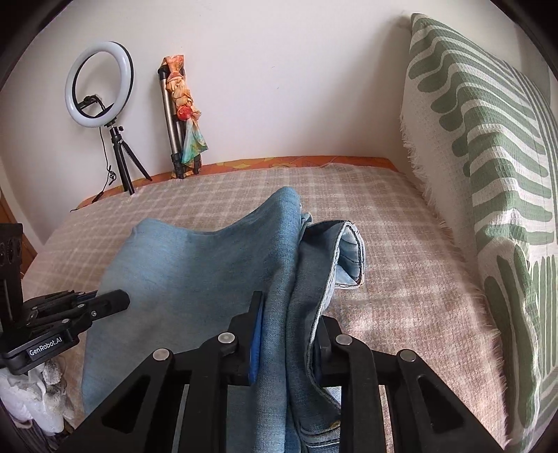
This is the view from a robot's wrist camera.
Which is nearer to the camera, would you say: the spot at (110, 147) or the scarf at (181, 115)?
scarf at (181, 115)
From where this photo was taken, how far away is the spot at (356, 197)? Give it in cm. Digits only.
34.9
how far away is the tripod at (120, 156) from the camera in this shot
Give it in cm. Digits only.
42.6
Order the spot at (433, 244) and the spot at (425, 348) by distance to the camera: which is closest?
spot at (425, 348)
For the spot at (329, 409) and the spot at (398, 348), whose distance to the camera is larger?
spot at (398, 348)
